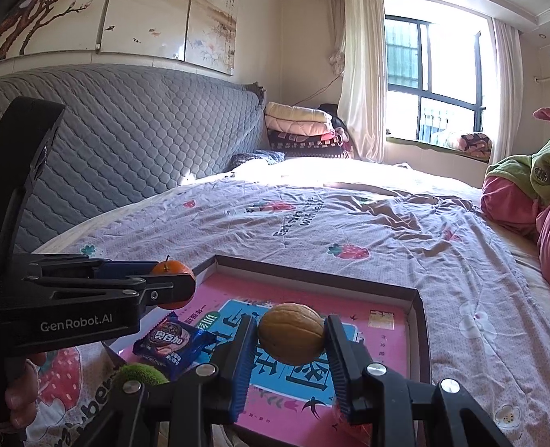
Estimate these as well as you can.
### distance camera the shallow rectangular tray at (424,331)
205 millimetres

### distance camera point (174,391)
60 millimetres

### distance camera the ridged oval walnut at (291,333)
101 millimetres

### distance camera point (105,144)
687 millimetres

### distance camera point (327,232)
517 millimetres

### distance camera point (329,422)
146 millimetres

